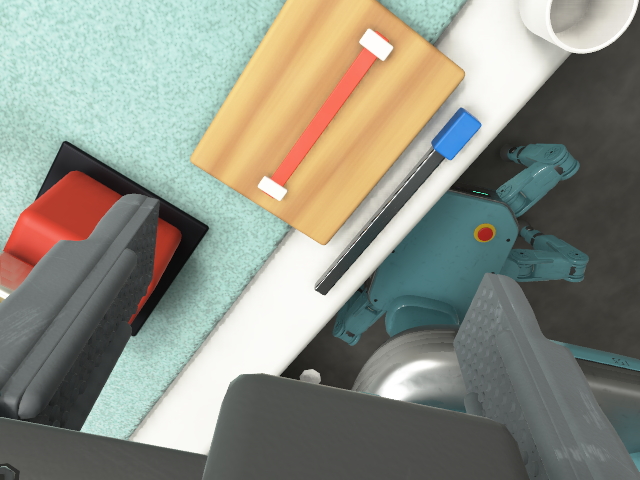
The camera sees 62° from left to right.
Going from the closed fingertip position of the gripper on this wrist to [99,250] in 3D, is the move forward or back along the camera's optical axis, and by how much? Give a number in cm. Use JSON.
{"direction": "back", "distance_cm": 3.9}

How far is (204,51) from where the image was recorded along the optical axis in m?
0.522

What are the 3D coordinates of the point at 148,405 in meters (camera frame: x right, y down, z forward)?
(-0.246, 0.238, 0.761)

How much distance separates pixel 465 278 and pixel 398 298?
0.163 m

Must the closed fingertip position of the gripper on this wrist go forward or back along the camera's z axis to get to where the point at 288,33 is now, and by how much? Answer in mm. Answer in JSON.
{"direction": "forward", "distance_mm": 339}

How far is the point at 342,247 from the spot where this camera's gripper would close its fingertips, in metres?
0.495

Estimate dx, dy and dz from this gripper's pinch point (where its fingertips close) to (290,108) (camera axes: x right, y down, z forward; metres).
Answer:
(-0.028, -0.142, 0.373)

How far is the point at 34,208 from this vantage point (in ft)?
1.619

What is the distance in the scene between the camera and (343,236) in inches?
25.39

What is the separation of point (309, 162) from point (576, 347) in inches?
16.07

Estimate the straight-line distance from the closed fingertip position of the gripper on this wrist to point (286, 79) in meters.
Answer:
0.398

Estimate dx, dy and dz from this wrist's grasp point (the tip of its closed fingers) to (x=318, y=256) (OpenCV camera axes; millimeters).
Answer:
(-1, 10, 502)

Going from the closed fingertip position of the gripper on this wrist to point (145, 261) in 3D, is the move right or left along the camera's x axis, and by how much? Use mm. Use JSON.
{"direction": "left", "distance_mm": 47}

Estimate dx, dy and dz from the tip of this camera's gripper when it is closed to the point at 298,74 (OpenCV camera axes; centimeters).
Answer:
(-2.0, -17.1, 35.7)

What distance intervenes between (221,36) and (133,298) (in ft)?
1.425

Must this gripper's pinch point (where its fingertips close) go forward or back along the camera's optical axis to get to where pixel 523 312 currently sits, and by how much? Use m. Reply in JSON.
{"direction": "back", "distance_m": 0.019}

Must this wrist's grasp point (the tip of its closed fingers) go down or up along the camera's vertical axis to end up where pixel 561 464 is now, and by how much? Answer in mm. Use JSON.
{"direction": "down", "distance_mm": 31}

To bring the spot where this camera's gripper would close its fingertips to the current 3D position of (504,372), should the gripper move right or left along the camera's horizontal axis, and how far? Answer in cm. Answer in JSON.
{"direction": "right", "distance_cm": 4.6}

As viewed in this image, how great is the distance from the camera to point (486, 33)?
1.734ft

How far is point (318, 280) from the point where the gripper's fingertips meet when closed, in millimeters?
514
